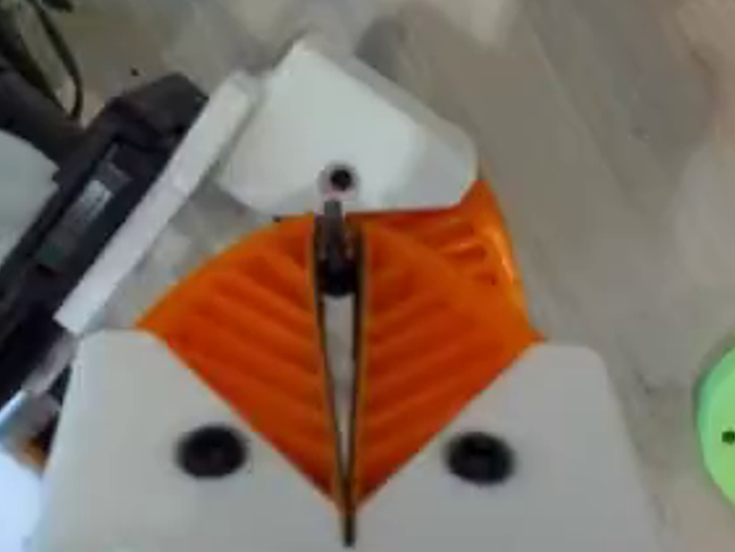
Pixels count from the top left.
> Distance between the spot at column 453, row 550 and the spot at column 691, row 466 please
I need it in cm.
35
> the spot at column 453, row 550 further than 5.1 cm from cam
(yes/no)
yes
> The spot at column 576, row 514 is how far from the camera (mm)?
112
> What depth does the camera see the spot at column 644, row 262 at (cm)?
40
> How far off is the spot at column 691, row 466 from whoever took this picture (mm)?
427
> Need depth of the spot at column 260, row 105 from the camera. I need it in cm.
21
